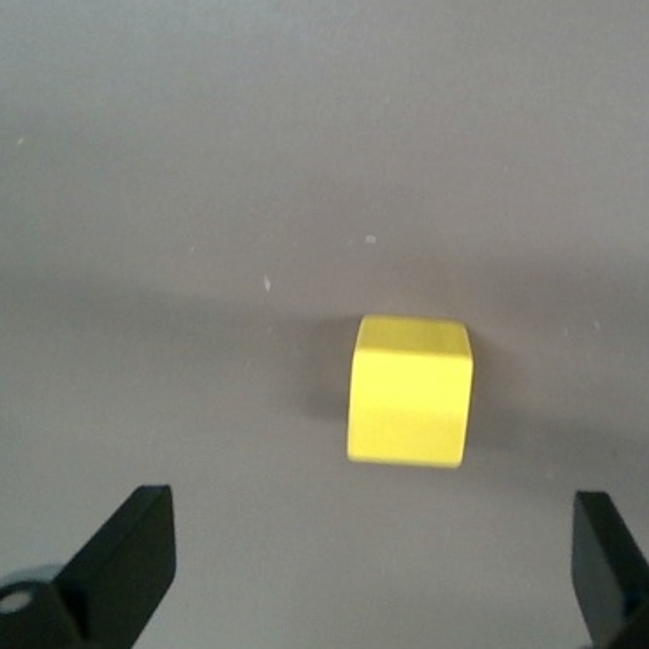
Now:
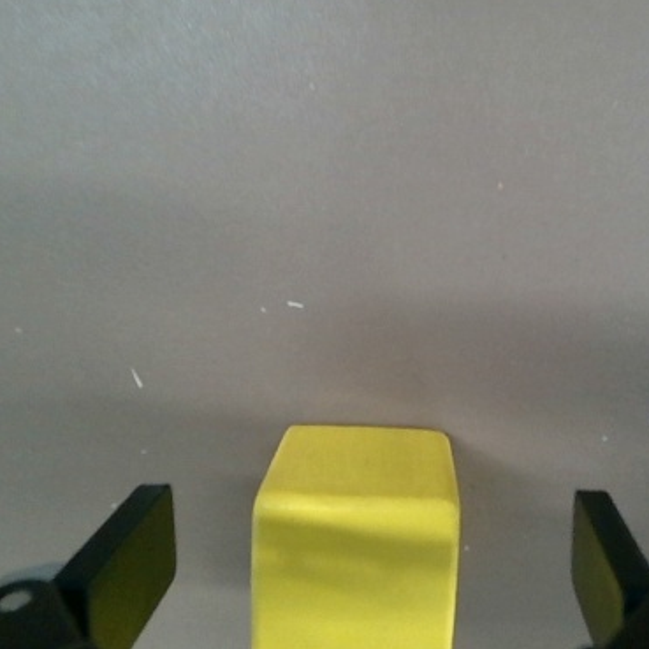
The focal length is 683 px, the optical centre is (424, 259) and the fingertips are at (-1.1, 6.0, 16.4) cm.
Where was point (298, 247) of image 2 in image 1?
[373, 201]
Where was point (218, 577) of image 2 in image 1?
[315, 412]
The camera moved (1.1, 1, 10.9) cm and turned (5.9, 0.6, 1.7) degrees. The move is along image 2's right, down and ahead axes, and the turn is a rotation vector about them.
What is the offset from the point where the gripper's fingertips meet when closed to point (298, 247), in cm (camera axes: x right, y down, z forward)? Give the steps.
Same point in image 1: (373, 201)
Lens distortion: small
With the camera's turn undone = (373, 201) rotated by (-5.9, -0.6, -1.7) degrees = (365, 273)
Shift in x = 365 - 298 = 67 px
Pixels from centre = 365 - 424 = -59 px
Depth = (focal length * move right - pixels from centre * move ahead) / shift = (683 * 1.1 - (-59) * 10.9) / 67 = (751.3 - (-643.1)) / 67 = 1394.4 / 67 = 20.8 cm
Right of the camera = (x - centre x) * depth / focal length = (298 - 424) * 20.8 / 683 = -3.8 cm
Down from the camera = (y - centre y) * depth / focal length = (247 - 259) * 20.8 / 683 = -0.4 cm
Offset = (right, down, depth) - fingertips = (-3.8, -0.4, 20.8) - (-1.1, 6.0, 16.4) = (-2.7, -6.4, 4.4) cm
Between the fingers? no
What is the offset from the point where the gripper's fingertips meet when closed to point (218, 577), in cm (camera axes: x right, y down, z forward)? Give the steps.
Same point in image 1: (315, 412)
Lens distortion: small
With the camera's turn undone = (315, 412) rotated by (-5.9, -0.6, -1.7) degrees = (310, 492)
Shift in x = 310 - 218 = 92 px
Pixels from centre = 310 - 424 = -114 px
Depth = (focal length * move right - pixels from centre * move ahead) / shift = (683 * 1.1 - (-114) * 10.9) / 92 = (751.3 - (-1242.6)) / 92 = 1993.9 / 92 = 21.7 cm
Right of the camera ~ -6.6 cm
Down from the camera ~ 10.2 cm
Offset = (right, down, depth) - fingertips = (-6.6, 10.2, 21.7) - (-1.1, 6.0, 16.4) = (-5.5, 4.2, 5.3) cm
Between the fingers? no
